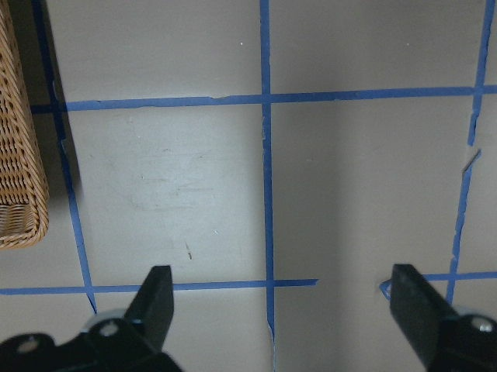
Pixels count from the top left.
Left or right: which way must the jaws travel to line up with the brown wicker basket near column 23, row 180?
Left for the brown wicker basket.
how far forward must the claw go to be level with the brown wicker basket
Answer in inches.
9.9 in in the pointing direction.
